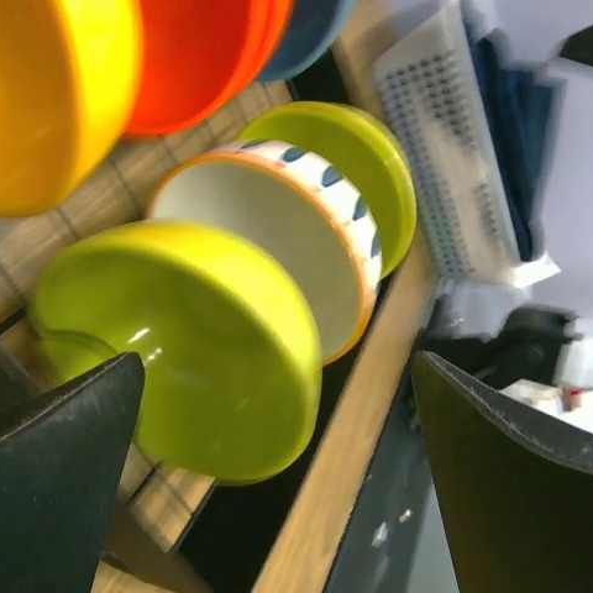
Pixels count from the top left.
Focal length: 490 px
### How far away is the blue bowl at (315, 24) from the hand's fingertips?
[A] 10.7 centimeters
[B] 5.7 centimeters
[C] 20.0 centimeters
C

### What's the remaining forward stroke to the white basket at (425, 79)?
[A] 40.0 centimeters
[B] 71.7 centimeters
A

### From where this photo was taken, how far away is the lime green bowl at (216, 320)?
[A] 17.4 centimeters
[B] 26.4 centimeters
[C] 39.9 centimeters
A

### Is the target, the lime green bowl at (216, 320), left or right of where the fingers are?
[A] right
[B] left
B

### How far across, left or right, is the white basket at (425, 79) from the jaws?
[A] 13.7 centimeters left
[B] 13.7 centimeters right
B

